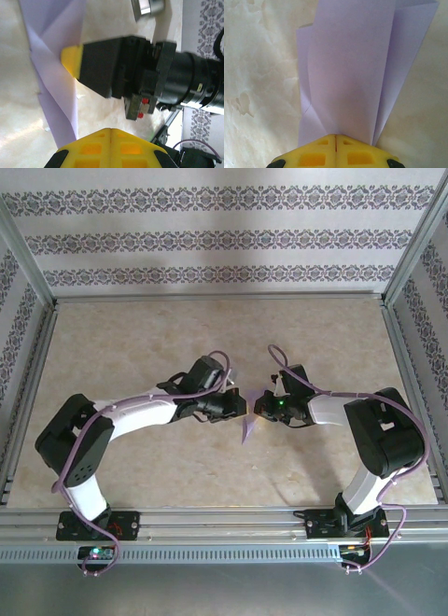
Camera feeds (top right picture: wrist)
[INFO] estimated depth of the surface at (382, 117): 7.4 centimeters.
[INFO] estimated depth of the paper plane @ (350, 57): 7.7 centimeters.
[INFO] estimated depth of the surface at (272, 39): 12.2 centimeters.
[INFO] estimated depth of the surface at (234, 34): 16.5 centimeters.
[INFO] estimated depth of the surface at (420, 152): 6.6 centimeters.
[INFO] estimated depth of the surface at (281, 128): 13.4 centimeters.
